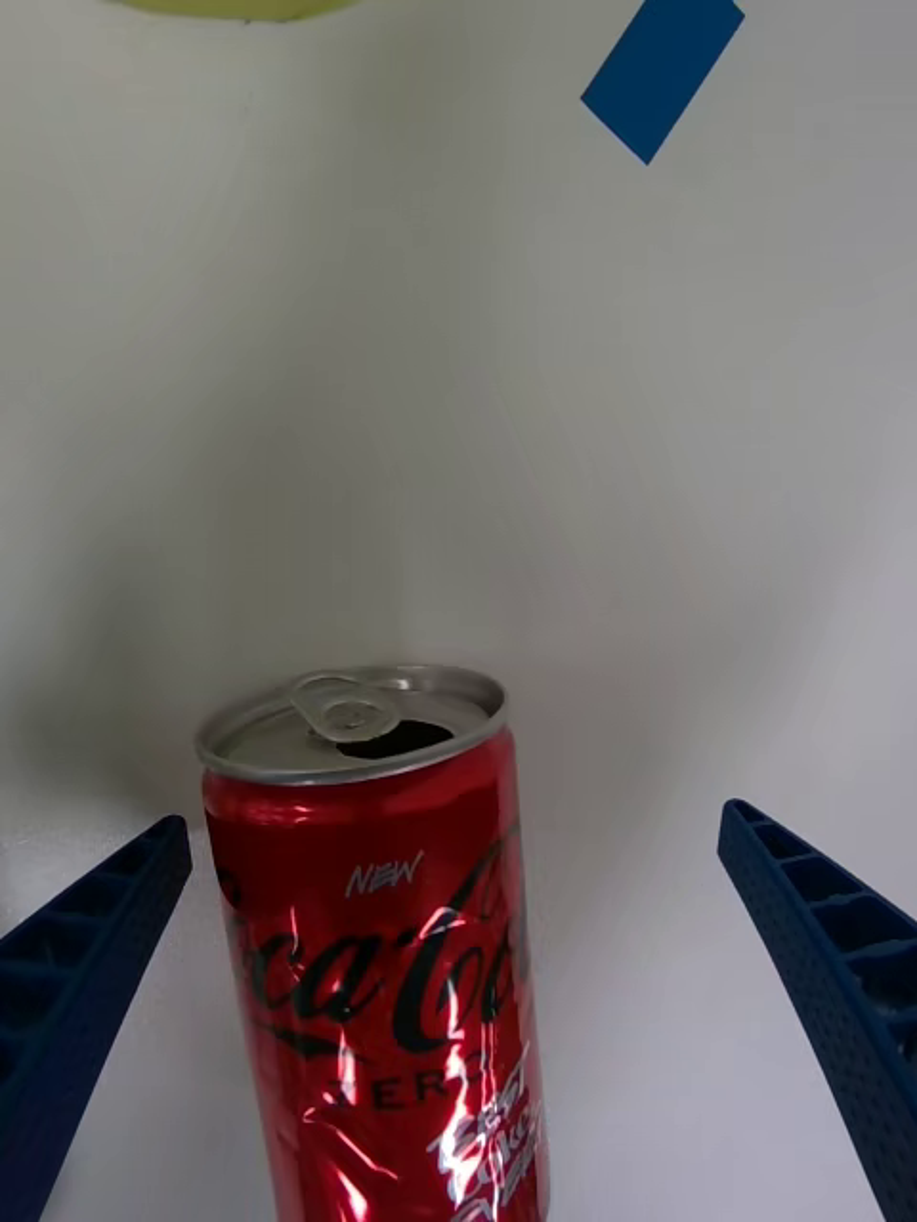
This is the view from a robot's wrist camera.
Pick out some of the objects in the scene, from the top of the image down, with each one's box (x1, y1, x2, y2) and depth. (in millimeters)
blue rectangle: [583, 0, 743, 164], 153 mm
yellow round object: [124, 0, 355, 21], 130 mm
red soda can: [199, 666, 548, 1222], 104 mm

